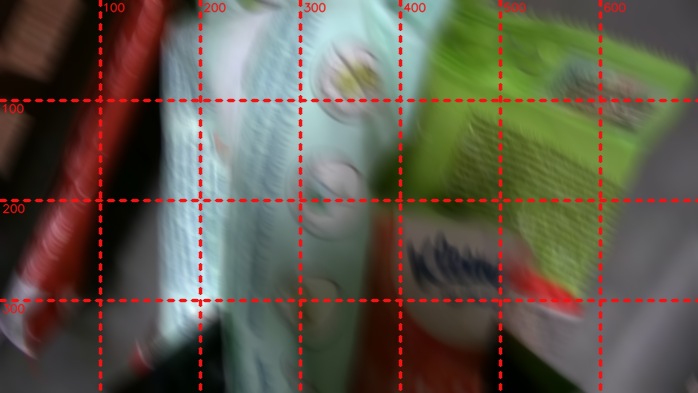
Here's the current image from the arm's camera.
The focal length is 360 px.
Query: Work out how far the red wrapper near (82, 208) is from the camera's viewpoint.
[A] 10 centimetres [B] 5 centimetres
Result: A
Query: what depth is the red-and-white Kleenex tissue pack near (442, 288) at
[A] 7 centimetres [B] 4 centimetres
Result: A
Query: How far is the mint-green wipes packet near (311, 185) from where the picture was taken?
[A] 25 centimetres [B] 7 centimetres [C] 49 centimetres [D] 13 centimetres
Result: B
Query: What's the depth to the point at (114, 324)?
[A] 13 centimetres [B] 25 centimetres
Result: A
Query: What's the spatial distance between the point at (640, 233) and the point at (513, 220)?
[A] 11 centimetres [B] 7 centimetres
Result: B
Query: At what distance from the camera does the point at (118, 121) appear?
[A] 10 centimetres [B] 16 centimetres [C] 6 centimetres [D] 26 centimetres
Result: A
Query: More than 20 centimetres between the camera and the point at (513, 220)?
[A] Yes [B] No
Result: B
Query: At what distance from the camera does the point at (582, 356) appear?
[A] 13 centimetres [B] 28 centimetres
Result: A
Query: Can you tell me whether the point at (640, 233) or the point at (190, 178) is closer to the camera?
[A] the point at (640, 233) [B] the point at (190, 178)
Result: B
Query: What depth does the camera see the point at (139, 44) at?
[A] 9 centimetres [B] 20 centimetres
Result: A
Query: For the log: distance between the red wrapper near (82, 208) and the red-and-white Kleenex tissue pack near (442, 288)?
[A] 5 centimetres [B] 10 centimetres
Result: B
